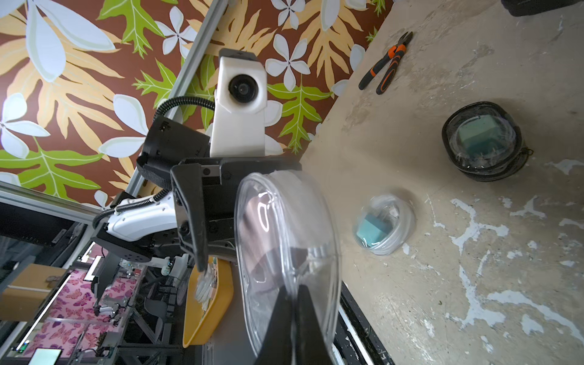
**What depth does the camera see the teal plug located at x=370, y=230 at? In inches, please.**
14.1 inches

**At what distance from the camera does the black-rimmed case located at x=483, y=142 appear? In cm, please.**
27.5 centimeters

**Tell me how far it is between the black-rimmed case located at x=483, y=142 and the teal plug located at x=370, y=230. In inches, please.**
7.6 inches

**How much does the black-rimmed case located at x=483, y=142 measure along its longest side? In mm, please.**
107 millimeters

